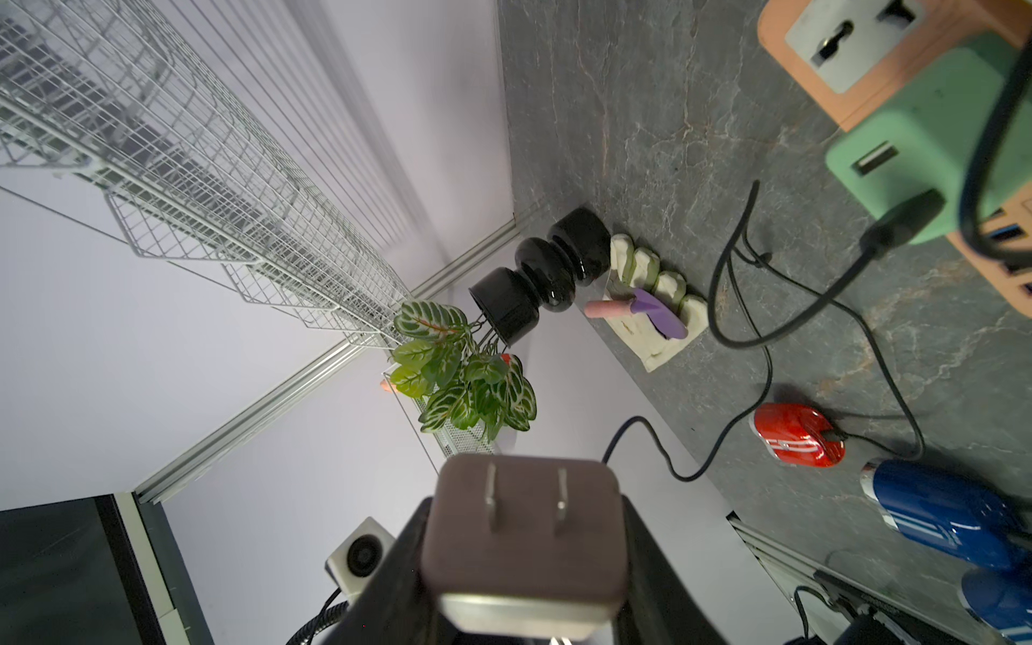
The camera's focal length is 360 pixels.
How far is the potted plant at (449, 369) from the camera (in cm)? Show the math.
Real size ≈ 15.0 cm
Opposite edges: (396, 361), (528, 382)
Size in the image = √((528 - 396)² + (382 - 361)²) = 134 px
Distance = focal length · real size / size in the image = 360 · 15.0 / 134 = 40.3 cm
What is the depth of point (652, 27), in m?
0.241
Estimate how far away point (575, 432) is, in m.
0.741
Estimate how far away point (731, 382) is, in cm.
41.1
